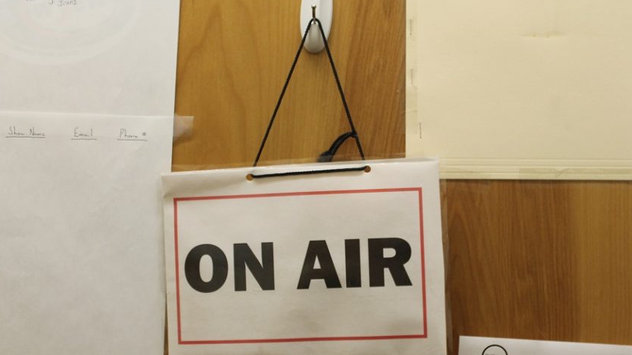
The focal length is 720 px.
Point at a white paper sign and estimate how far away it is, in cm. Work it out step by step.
Pixel: (305, 265)
Endpoints: (167, 270), (440, 261)
Size in the image = √((440 − 167)² + (270 − 261)²) = 273 px
Real size ≈ 25.5 cm
Distance = focal length × real size / size in the image = 720 × 25.5 / 273 = 67.3 cm
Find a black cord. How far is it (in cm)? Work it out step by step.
Pixel: (339, 90)
Endpoints: (313, 15), (320, 161)
Size in the image = √((320 − 313)² + (161 − 15)²) = 146 px
Real size ≈ 13.9 cm
Distance = focal length × real size / size in the image = 720 × 13.9 / 146 = 68.5 cm
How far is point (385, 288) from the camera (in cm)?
66.0
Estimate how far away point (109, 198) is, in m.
0.697
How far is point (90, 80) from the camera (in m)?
0.702
